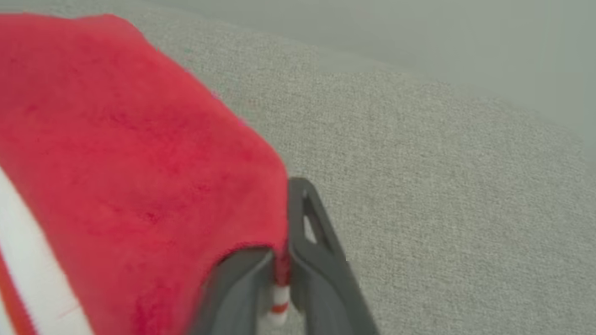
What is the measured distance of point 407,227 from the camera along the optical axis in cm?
24.6

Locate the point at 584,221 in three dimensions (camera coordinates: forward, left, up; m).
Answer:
(0.304, -0.200, -0.038)

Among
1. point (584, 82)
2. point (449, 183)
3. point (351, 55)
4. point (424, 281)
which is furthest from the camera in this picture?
point (584, 82)

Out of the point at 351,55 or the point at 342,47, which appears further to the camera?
the point at 342,47

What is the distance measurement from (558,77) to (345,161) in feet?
1.813

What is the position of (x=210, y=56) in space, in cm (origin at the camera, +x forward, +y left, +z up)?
(29.7, 6.4, 8.0)

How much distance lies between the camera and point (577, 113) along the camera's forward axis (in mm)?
706

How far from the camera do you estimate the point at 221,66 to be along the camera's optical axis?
0.956 feet

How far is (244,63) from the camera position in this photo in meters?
0.304

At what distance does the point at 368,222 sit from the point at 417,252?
0.031 meters

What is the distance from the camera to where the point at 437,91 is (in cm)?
36.4

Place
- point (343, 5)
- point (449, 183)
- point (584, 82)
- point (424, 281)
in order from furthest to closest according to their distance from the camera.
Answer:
point (584, 82) → point (343, 5) → point (449, 183) → point (424, 281)

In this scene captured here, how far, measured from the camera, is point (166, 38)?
0.974 ft

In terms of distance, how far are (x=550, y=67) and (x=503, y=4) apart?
14.1 cm

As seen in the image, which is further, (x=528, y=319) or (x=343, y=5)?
(x=343, y=5)

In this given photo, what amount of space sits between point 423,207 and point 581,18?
0.501m

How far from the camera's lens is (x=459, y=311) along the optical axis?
0.223 m

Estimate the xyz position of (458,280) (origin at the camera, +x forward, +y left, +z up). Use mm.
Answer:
(235, -87, -62)

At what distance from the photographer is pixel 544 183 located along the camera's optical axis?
317 mm

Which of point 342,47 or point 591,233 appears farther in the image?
point 342,47

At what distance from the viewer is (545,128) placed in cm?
37.8

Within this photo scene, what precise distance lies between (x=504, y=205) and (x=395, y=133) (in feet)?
0.279

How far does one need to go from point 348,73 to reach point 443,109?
0.081m
